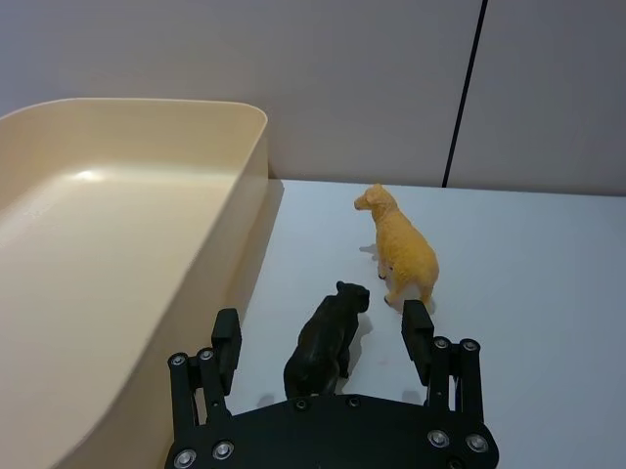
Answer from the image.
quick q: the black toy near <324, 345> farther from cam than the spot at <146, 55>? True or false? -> false
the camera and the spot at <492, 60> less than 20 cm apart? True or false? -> false
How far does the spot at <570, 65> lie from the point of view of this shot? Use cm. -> around 33 cm
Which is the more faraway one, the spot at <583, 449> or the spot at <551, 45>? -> the spot at <551, 45>
